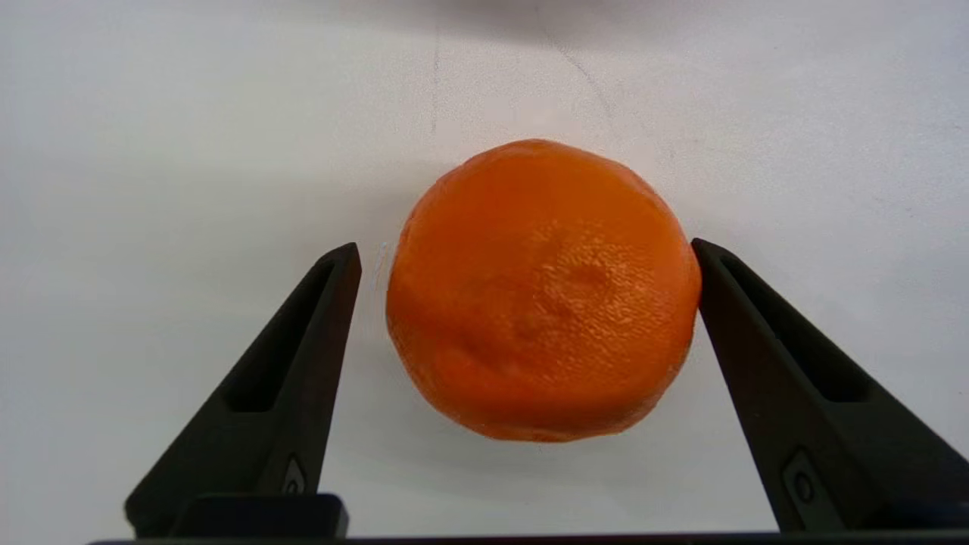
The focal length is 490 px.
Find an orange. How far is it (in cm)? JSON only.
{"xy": [543, 290], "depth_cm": 9.0}
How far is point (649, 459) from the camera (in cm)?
17.2
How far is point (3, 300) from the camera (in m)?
0.17
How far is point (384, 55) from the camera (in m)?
0.15
